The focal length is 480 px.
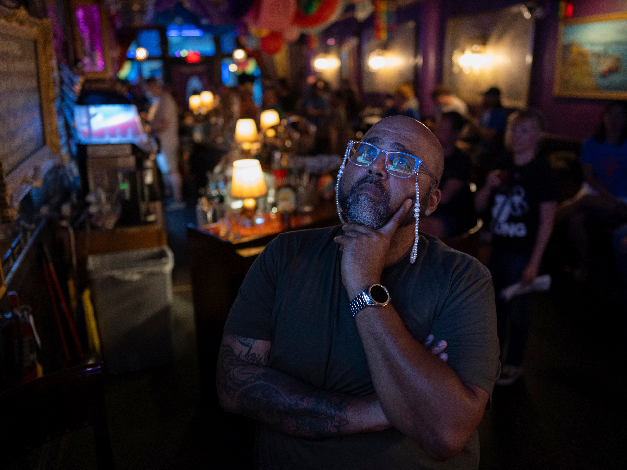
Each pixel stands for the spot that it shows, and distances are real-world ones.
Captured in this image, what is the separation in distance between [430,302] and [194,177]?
282 inches

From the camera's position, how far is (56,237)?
10.5 ft

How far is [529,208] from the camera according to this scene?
265cm

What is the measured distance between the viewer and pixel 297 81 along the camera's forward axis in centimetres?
1689

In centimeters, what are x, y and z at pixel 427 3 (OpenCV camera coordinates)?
(217, -441, 914)

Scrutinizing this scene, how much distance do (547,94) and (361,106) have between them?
5.17m

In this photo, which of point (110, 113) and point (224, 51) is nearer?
point (110, 113)

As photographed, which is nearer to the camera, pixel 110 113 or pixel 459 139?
pixel 110 113

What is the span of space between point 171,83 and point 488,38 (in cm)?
1143

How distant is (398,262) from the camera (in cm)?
135

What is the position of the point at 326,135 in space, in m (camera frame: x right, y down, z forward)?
(0.21, -1.59, 7.72)

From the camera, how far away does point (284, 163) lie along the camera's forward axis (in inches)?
150

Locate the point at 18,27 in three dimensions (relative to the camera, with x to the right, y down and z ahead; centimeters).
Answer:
(-134, -94, 222)

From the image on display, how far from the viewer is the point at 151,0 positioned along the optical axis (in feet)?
22.4

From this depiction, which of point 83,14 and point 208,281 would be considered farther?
point 83,14

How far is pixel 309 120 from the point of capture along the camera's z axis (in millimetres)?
8276

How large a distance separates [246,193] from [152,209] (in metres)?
0.87

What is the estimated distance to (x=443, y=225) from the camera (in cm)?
310

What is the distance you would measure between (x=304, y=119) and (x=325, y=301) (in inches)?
219

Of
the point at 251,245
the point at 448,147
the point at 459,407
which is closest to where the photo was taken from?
the point at 459,407

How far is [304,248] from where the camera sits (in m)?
1.37

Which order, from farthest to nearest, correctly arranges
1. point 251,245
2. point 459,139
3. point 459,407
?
point 459,139 > point 251,245 > point 459,407

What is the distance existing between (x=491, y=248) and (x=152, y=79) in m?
5.56
